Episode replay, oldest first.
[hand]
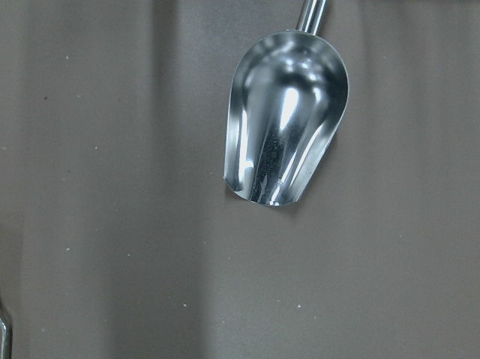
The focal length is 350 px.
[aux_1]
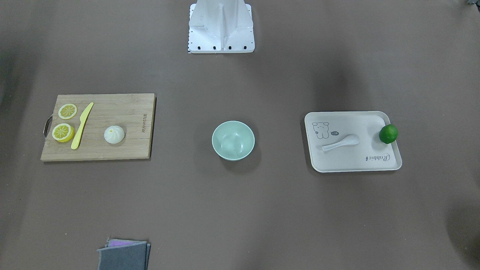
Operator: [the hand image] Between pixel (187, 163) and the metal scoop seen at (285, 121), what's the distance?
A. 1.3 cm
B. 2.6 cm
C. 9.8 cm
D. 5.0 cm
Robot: C
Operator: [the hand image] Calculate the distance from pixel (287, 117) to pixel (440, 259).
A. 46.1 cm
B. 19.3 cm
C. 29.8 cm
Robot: B
